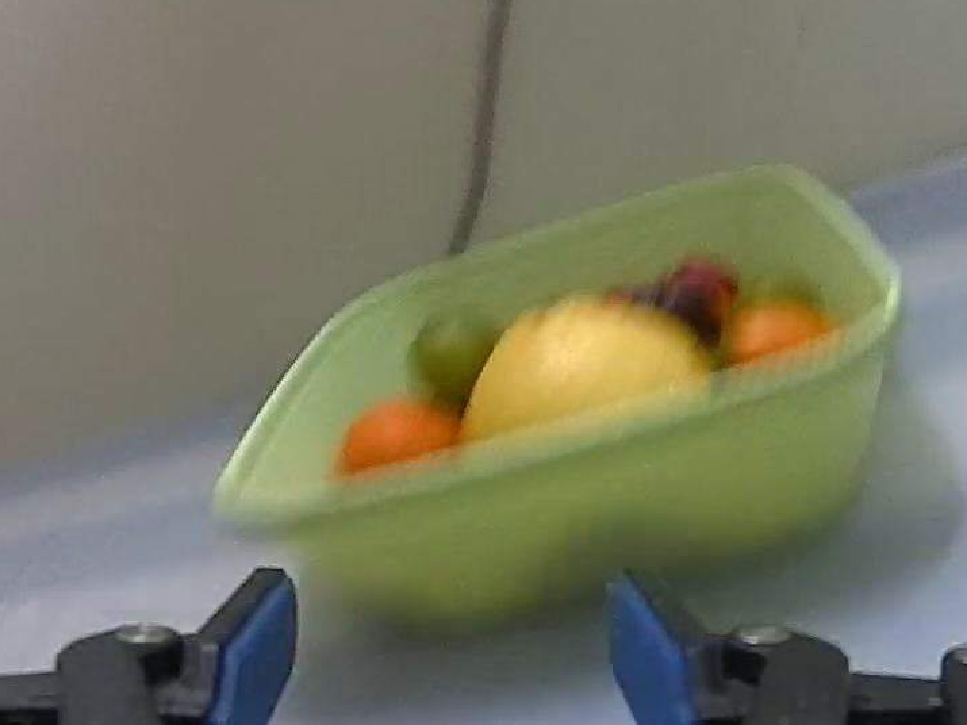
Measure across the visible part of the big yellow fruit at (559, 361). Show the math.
Physical size ≈ 5.2 cm
Edges: (478, 379), (690, 333)
Size in the image = √((690 - 478)² + (379 - 333)²) = 217 px
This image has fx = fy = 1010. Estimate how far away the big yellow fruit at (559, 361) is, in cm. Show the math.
Distance = focal length · physical size / size in the image = 1010 · 5.2 / 217 = 24.2 cm
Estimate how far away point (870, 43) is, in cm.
42.6
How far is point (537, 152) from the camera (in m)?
0.465
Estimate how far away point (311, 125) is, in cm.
47.0
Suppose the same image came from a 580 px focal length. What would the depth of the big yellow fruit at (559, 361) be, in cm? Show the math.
Distance = focal length · physical size / size in the image = 580 · 5.2 / 217 = 13.9 cm
